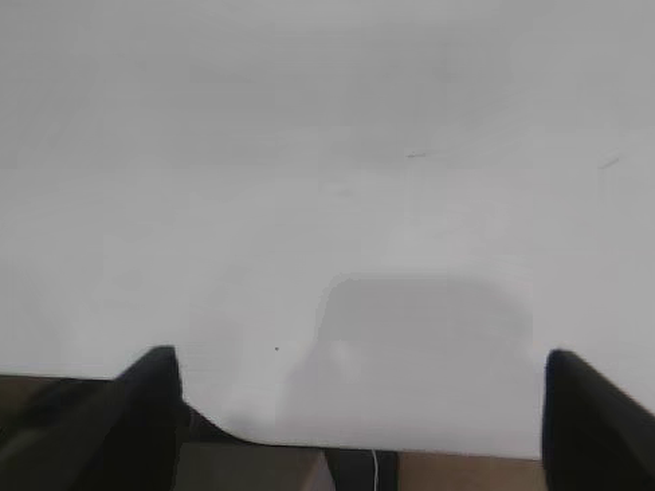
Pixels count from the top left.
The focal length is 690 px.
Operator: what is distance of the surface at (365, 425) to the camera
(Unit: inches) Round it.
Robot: 10in
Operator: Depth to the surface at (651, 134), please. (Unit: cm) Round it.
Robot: 26cm
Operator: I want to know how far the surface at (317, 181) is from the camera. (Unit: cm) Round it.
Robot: 28cm
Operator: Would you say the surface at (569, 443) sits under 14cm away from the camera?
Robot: yes
